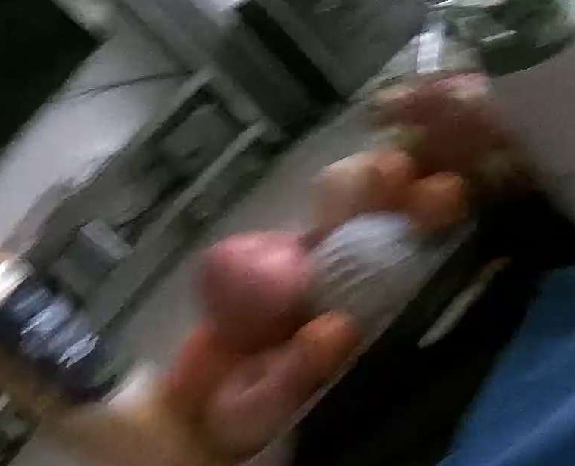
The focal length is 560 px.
| measured depth of pixel (191, 103) | 7 feet |
| lens-to-pixel (268, 177) distance | 7 feet |
| real distance pixel (198, 430) to pixel (191, 103) | 6 feet |
| pixel (383, 0) range from camera | 7 feet |
| pixel (149, 17) z distance from camera | 7 feet |
